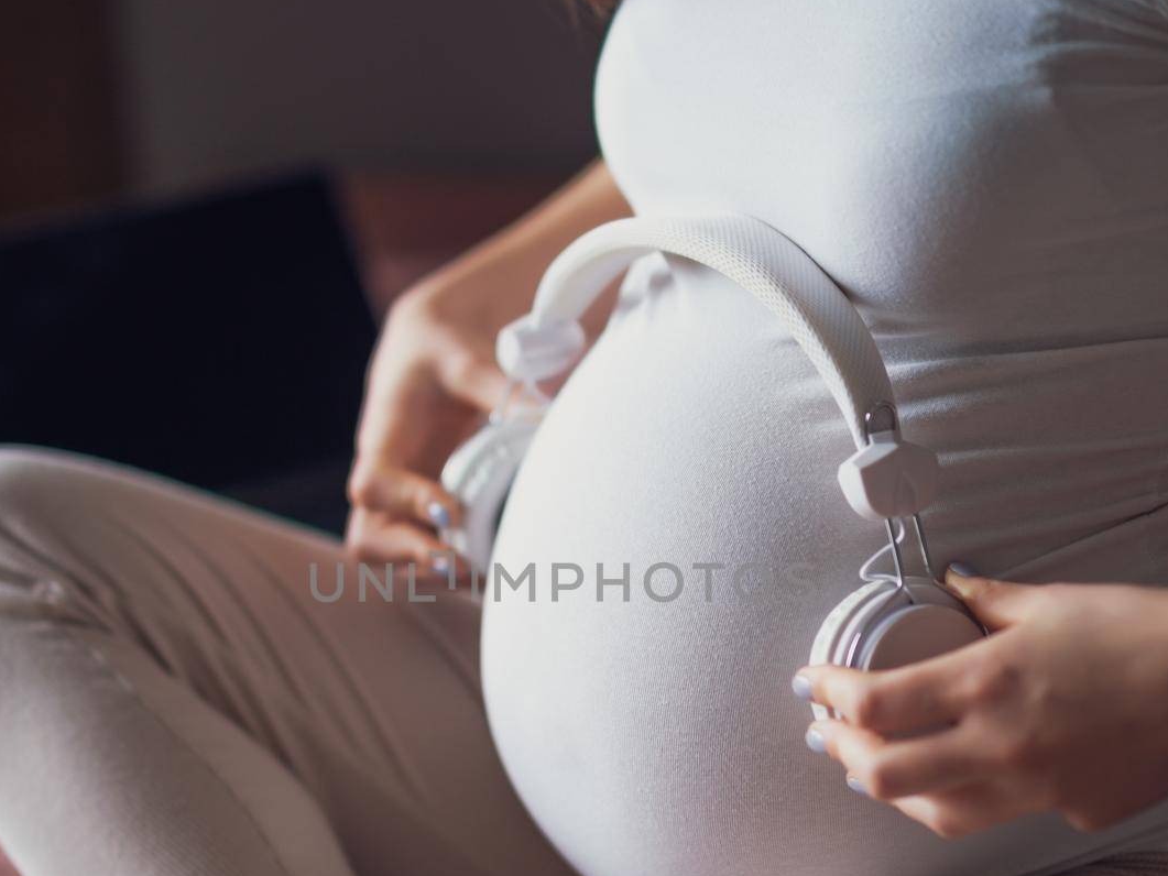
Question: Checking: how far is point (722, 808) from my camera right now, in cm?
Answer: The camera is 80.9 cm from point (722, 808).

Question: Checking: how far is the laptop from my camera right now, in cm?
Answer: The camera is 149.5 cm from the laptop.

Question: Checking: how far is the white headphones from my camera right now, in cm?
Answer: The camera is 75.0 cm from the white headphones.

